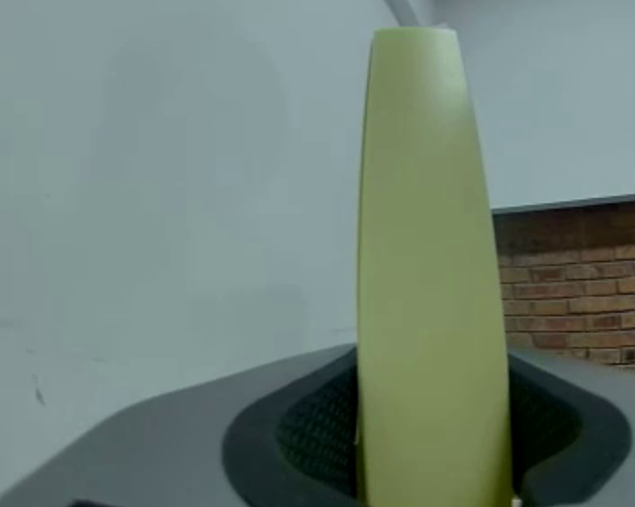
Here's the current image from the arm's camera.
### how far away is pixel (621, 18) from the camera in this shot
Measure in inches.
~13.7 in

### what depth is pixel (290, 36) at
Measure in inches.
~16.8 in

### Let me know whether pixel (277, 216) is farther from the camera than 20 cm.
yes

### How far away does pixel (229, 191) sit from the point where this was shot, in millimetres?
~377 mm

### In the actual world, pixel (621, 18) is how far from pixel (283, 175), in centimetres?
~138.9 cm

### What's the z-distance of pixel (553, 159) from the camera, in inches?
~23.2 in

